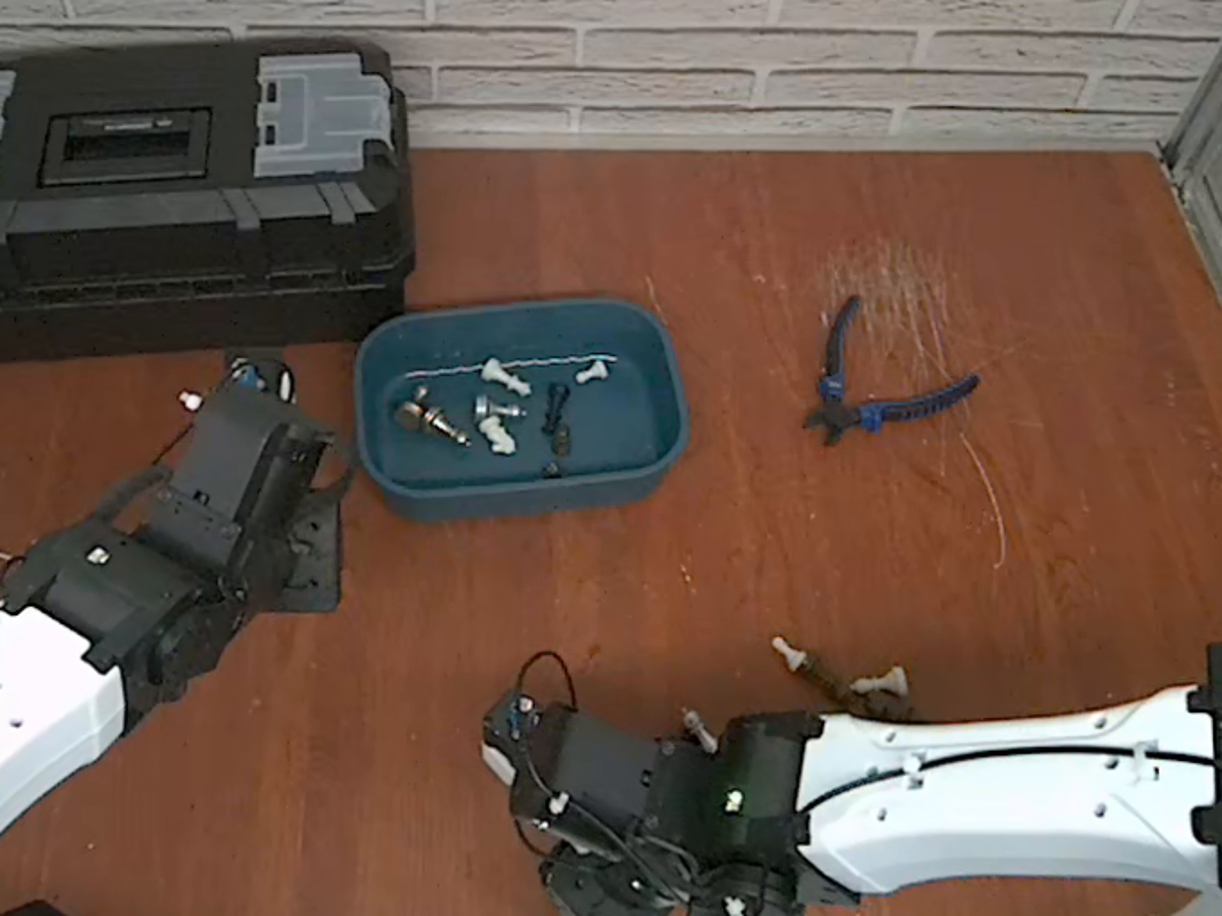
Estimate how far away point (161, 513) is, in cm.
61.8
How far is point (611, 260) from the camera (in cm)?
115.2
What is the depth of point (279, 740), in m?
0.881
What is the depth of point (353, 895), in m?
0.820
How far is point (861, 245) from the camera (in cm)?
115.8
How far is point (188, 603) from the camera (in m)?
0.562
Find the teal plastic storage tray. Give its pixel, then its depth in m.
(472, 413), 1.024 m
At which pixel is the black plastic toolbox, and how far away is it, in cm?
(89, 204), 94.1 cm
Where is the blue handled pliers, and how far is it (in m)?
(834, 414), 1.032 m
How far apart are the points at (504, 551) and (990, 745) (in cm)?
48.5
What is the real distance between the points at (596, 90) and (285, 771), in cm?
66.3
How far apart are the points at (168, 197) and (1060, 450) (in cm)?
71.6
